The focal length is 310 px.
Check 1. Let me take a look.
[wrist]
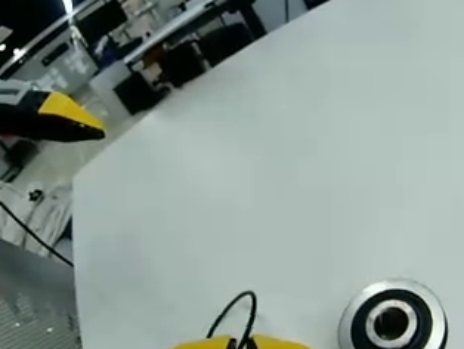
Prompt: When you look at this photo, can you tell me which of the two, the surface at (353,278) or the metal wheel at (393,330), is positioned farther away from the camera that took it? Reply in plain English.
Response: The surface at (353,278).

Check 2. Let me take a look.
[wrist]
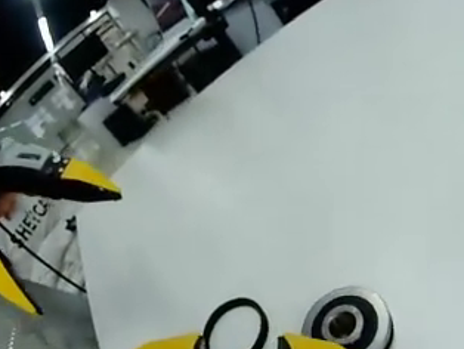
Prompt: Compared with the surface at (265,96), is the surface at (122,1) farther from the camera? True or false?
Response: True

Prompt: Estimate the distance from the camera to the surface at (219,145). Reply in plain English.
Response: Roughly 14.8 inches.

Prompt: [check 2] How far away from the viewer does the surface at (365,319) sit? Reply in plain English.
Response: About 4.6 inches.

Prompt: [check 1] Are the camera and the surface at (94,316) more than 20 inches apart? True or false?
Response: False

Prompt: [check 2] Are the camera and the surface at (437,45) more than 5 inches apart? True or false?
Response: True

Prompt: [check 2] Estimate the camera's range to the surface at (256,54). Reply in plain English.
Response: 23.9 inches, roughly.

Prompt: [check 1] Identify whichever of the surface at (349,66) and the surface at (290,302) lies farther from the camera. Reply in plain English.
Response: That's the surface at (349,66).

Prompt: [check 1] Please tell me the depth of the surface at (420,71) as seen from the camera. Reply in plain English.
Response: About 9.4 inches from the camera.

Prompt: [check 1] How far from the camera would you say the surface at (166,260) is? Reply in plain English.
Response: I'd say 8.4 inches.

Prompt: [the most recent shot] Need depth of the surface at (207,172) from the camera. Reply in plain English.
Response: About 13.6 inches.

